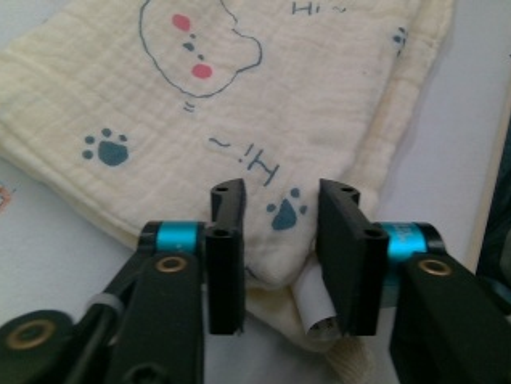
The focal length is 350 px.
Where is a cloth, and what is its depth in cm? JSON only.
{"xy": [156, 98], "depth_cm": 11.8}
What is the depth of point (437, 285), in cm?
6.4
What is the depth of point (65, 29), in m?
0.131
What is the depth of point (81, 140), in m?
0.117
